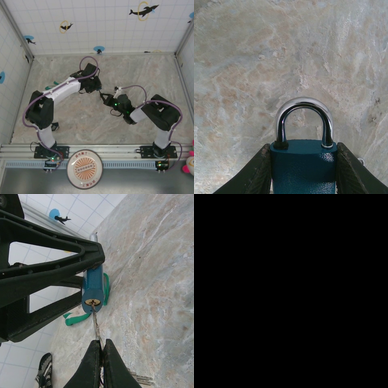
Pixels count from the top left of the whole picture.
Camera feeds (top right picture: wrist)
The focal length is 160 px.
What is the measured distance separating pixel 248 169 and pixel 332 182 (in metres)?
0.035

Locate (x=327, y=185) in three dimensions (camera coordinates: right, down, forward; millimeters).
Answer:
(18, 45, 79)

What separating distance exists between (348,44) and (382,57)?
7.8 cm

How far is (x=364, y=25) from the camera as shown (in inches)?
9.24

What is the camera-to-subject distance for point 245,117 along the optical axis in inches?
7.18

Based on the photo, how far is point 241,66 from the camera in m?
0.175

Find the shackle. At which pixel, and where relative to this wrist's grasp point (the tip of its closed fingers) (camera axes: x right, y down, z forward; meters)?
(303, 104), offset (-0.001, -0.029, -0.012)

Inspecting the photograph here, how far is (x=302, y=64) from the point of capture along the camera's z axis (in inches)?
7.97

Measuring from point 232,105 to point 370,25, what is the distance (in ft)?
0.763

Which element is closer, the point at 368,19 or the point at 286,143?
the point at 286,143

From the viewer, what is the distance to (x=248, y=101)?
182 millimetres

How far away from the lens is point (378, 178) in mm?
289

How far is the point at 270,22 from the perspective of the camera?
0.182 meters

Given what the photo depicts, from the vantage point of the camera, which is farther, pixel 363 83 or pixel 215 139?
pixel 363 83

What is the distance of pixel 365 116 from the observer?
0.843ft

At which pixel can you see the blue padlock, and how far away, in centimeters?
(303, 169), 8.2 centimeters

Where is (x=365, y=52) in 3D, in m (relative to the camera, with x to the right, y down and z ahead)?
(0.116, -0.069, 0.241)

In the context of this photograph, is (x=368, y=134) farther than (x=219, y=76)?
Yes

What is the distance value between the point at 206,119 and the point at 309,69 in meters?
0.132
